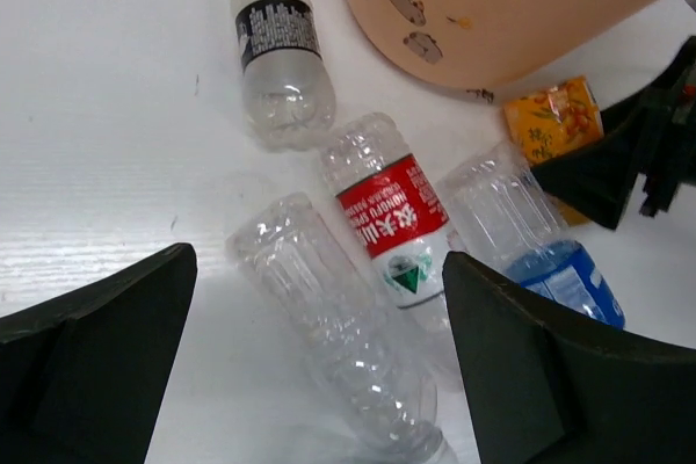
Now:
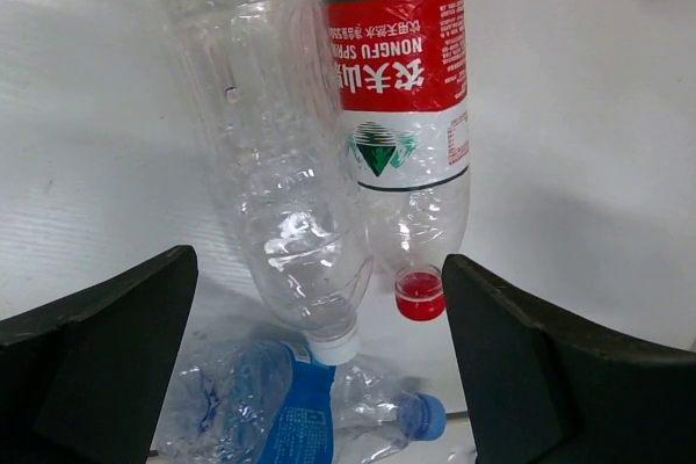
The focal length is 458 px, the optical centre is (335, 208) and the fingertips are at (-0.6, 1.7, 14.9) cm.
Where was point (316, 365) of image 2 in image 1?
out of view
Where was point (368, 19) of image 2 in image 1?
[366, 192]
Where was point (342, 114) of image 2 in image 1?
[373, 262]
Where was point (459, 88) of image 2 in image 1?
[442, 214]
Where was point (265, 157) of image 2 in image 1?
[329, 326]
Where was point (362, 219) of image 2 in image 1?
[412, 339]
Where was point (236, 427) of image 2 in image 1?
out of view
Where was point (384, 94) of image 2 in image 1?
[395, 234]
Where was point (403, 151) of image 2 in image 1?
[424, 267]
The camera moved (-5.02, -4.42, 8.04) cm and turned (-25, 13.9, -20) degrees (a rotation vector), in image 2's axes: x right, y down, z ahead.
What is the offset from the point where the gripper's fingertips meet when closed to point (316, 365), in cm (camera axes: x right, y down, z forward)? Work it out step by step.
Match in image 1: out of view, so can't triangulate
Depth: about 27.0 cm
Right of the camera = (x - centre x) * depth / focal length = (316 - 335) * 27.0 / 458 = -1.1 cm
Down from the camera = (y - centre y) * depth / focal length = (365 - 208) * 27.0 / 458 = 9.3 cm
From the fingertips = (right, down, depth) - fingertips = (-1.1, 9.3, 27.0) - (-0.6, 1.7, 14.9) = (-0.5, 7.6, 12.1) cm
Between the fingers? no
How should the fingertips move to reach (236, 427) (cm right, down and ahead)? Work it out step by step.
Match in image 1: out of view, so can't triangulate
Depth: about 24.0 cm
Right of the camera: about -5.3 cm
Down from the camera: about 11.6 cm
From the fingertips = (right, down, depth) - fingertips = (-5.3, 11.6, 24.0) - (-0.6, 1.7, 14.9) = (-4.7, 9.9, 9.1) cm
Between the fingers? no
